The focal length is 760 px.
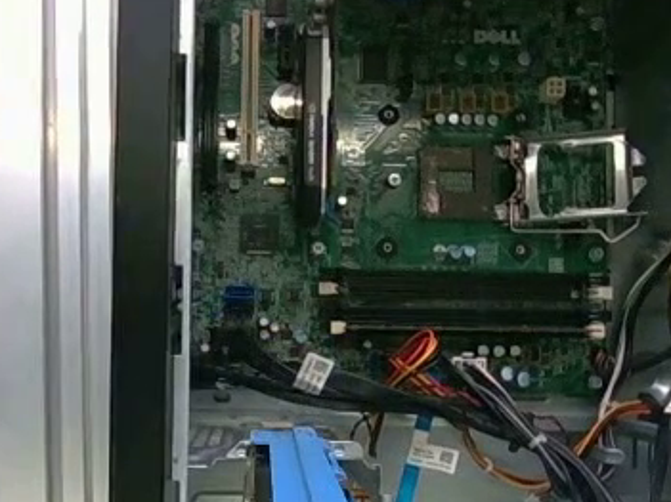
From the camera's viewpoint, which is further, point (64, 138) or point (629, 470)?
point (64, 138)

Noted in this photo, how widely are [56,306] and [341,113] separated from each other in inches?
7.70

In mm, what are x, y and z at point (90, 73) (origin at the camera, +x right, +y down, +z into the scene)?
(-143, -103, 442)

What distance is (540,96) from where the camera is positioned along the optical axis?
17.72 inches

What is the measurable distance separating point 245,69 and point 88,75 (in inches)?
3.78

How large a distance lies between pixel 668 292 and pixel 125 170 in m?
0.33

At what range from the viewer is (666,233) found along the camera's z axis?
1.499 ft

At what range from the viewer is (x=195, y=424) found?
1.363 ft

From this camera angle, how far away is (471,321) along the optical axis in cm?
41.9

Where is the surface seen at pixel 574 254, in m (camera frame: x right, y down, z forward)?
(0.133, 0.003, 0.443)

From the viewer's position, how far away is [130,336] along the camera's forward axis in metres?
0.26

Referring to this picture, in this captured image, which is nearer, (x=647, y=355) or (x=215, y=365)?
(x=215, y=365)

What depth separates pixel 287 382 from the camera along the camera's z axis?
0.35 meters

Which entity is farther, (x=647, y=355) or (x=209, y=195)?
(x=647, y=355)

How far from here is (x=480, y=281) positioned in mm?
427

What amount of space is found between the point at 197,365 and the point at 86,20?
21.8 centimetres

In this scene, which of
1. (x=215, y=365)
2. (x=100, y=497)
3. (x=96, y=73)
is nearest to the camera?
(x=215, y=365)

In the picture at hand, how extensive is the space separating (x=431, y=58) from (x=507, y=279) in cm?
13.2

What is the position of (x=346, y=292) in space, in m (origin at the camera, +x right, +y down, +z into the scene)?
(0.006, 0.023, 0.412)

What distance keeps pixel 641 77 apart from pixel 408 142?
127mm

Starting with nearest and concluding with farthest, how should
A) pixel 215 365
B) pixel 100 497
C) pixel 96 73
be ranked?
pixel 215 365, pixel 100 497, pixel 96 73

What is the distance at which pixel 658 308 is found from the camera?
45.2 cm

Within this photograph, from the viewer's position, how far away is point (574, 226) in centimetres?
44.0
